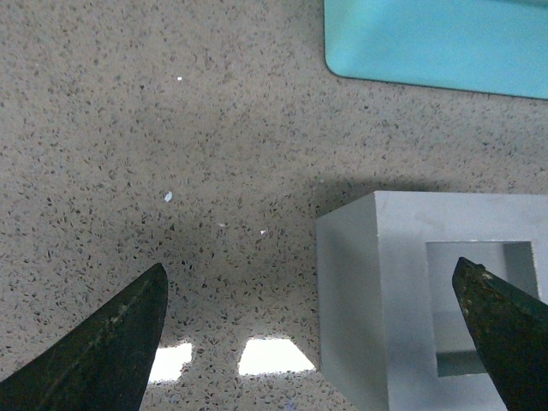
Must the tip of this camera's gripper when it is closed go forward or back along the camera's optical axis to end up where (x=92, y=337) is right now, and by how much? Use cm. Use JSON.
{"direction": "back", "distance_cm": 3.3}

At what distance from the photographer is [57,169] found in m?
0.184

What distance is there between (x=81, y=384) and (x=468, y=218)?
13.7cm

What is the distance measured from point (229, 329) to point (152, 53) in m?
0.168

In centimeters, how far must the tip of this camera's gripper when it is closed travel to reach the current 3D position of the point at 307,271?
9.9

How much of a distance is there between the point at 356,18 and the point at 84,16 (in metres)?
0.159

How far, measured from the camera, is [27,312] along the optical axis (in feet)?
0.557

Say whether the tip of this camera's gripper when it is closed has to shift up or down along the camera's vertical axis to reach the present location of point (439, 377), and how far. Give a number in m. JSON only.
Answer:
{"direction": "down", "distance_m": 0.041}

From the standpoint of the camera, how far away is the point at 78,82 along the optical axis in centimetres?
19.4

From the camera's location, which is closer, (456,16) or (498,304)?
(498,304)

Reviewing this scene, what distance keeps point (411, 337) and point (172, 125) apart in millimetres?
164

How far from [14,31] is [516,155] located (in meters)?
0.329

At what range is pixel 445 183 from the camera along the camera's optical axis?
22.6 centimetres

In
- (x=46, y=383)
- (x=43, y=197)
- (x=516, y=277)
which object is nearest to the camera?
(x=46, y=383)

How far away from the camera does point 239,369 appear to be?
0.183 metres

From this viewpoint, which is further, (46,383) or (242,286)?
(242,286)

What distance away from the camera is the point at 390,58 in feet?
0.643

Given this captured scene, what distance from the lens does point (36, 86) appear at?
190mm

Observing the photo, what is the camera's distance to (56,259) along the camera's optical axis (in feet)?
0.579

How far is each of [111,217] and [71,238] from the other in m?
0.023

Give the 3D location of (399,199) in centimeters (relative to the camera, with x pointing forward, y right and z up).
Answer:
(13.1, 4.8, 0.5)

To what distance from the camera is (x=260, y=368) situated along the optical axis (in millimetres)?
185

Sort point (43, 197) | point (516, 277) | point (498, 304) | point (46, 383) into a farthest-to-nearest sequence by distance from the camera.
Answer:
point (43, 197) > point (516, 277) > point (498, 304) > point (46, 383)

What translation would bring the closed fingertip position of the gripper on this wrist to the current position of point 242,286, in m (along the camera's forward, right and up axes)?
(0.089, -0.027, -0.024)

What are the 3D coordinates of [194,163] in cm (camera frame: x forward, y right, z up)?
(19.8, -4.5, 2.8)

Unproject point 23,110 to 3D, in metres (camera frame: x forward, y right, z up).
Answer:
(0.186, -0.138, 0.055)

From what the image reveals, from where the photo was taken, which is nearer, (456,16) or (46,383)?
(46,383)
